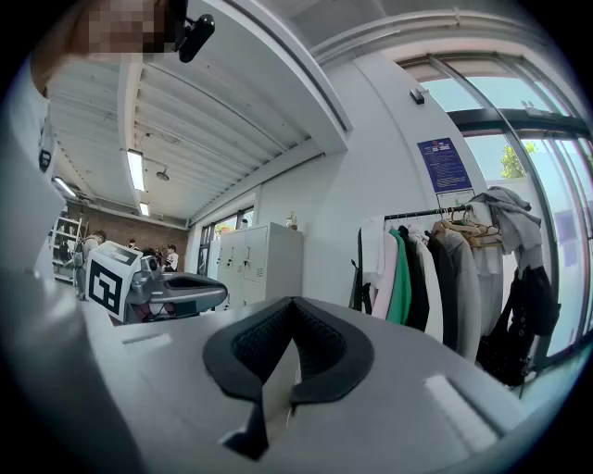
- Estimate how far from the lens point 330,107 is. (in feet)
= 3.3
- What's the distance from my viewpoint to point 305,282, in feet?
= 3.9
- Point 363,204 — depth, in feet?
= 3.3
- Determine whether point 209,209 is located at a distance greater than 7.1 ft from the camera. (yes/no)
= Yes.
- depth from camera for point 250,190
(in feet)
= 6.7
- Tell me how far into the scene point 263,199 sits, measured from the camera. (in feet)
= 6.0
